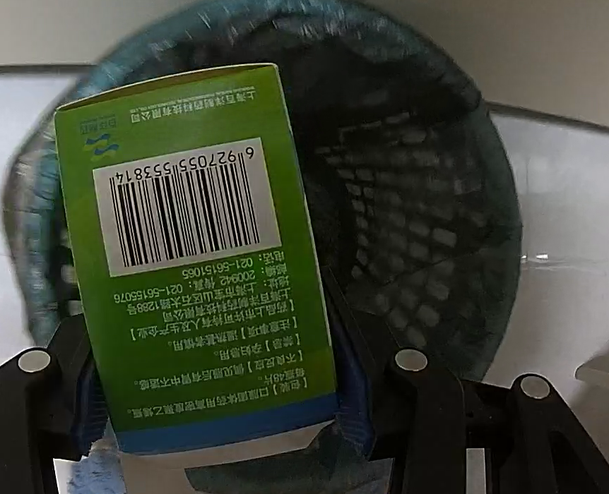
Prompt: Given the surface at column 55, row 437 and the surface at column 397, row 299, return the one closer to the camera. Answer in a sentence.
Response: It looks like the surface at column 55, row 437 is nearer.

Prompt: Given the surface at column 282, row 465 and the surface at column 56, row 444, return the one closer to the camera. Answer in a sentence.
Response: It looks like the surface at column 56, row 444 is nearer.

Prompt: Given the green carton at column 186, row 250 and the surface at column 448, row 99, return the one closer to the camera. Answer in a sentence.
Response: It looks like the green carton at column 186, row 250 is nearer.

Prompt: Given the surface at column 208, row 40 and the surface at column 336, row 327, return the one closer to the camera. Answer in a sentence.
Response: It looks like the surface at column 336, row 327 is nearer.

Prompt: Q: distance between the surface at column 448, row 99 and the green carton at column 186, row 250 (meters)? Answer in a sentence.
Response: I get 0.212 metres.

